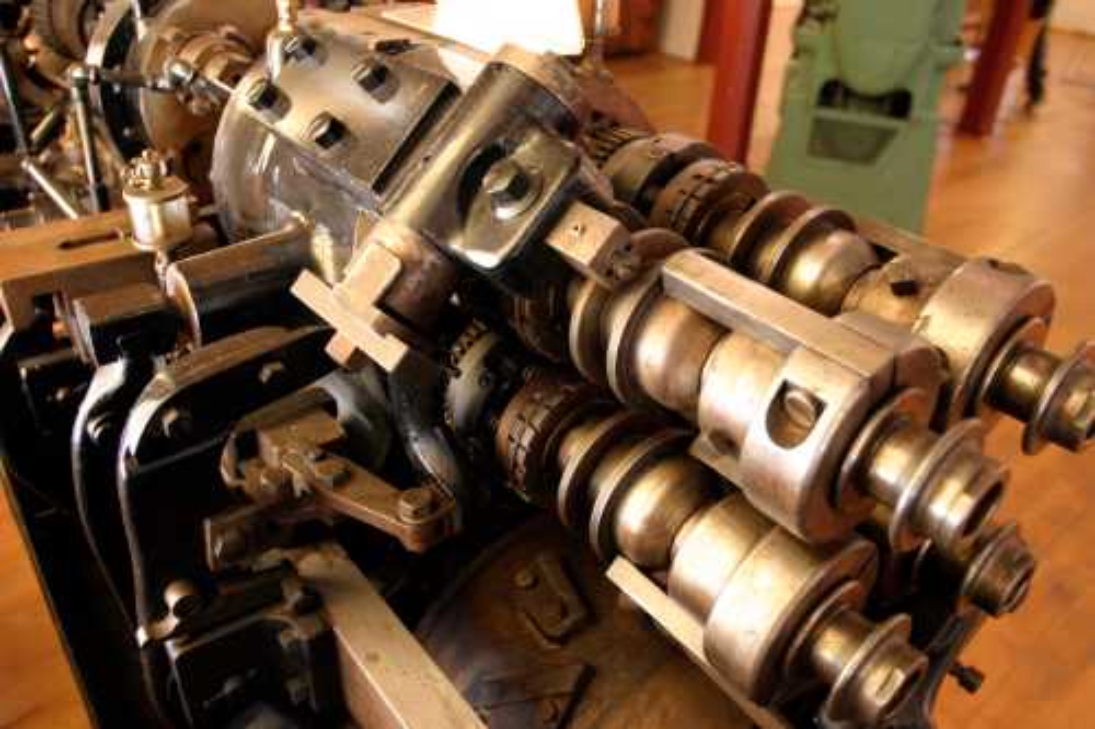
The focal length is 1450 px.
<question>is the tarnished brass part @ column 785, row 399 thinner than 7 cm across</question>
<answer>no</answer>
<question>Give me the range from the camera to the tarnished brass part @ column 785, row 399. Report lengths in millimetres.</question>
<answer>833 mm</answer>
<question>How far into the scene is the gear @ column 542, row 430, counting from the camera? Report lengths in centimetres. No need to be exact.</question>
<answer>104 cm</answer>
